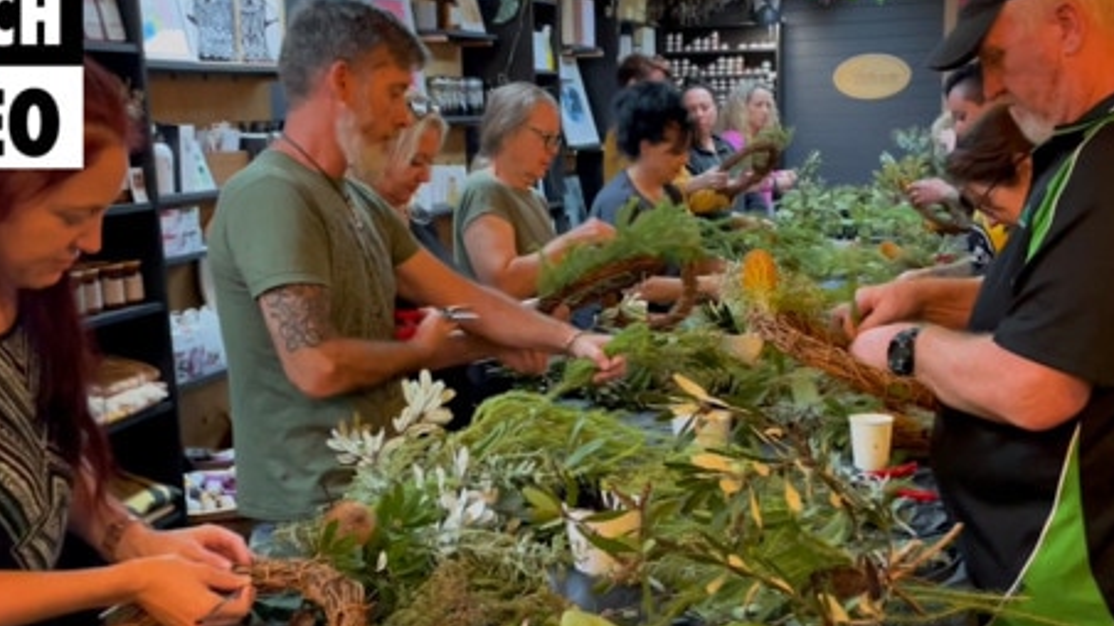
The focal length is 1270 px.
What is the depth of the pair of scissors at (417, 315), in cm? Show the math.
Opposite edges: (394, 321), (476, 318)
Real size parallel to the image plane ≈ 18.8 cm
Size in the image = sqrt((476 - 394)^2 + (321 - 318)^2) = 82 px
Distance from the camera = focal length * real size / size in the image = 1270 * 18.8 / 82 = 291.2 cm
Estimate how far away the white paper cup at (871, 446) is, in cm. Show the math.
Opposite edges: (870, 412), (870, 473)
Real size parallel to the image plane ≈ 11.3 cm
Size in the image = 473 - 412 = 61 px
Distance from the camera = focal length * real size / size in the image = 1270 * 11.3 / 61 = 235.3 cm
